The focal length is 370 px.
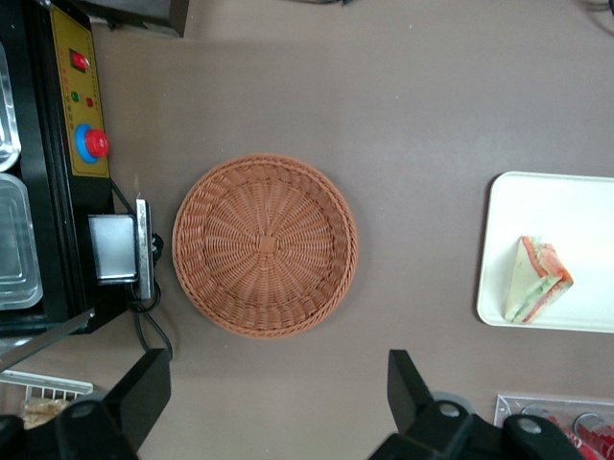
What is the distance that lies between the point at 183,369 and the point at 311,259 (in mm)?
309

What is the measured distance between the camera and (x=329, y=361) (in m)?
0.665

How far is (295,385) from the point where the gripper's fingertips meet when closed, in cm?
55.4

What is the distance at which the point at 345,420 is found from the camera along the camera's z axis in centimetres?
67.9

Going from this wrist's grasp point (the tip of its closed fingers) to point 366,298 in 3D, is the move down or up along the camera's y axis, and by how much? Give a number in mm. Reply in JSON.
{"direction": "down", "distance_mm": 58}

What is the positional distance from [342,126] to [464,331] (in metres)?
0.414

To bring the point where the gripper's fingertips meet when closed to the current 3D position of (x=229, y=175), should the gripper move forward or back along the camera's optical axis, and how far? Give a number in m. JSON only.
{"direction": "forward", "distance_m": 0.422}

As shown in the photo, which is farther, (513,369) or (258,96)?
(513,369)

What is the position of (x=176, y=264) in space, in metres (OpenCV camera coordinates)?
(-0.212, 0.046, 0.589)

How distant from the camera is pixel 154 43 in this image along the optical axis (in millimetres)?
600

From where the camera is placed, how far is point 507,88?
1.982 ft

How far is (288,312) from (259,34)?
458mm

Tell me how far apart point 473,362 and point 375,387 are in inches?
7.11

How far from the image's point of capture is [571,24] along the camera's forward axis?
23.29 inches

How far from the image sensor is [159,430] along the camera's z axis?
68.4 cm

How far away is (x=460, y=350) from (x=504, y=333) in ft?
0.268

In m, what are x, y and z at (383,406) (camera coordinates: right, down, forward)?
(0.134, 0.313, 0.675)

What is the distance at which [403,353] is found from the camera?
140 mm

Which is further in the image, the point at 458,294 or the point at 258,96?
the point at 458,294

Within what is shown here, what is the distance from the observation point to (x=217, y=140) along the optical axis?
0.617 metres

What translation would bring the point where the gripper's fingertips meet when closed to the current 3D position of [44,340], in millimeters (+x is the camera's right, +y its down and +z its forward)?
(-305, 74, 278)

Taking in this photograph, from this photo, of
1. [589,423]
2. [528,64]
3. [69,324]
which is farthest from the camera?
[589,423]

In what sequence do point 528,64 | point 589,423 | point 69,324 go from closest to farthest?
point 69,324
point 528,64
point 589,423

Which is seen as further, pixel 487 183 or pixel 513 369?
pixel 513 369

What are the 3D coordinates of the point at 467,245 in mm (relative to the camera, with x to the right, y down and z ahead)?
(271, 18, 637)

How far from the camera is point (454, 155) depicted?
2.028 ft

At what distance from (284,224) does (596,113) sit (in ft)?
1.782
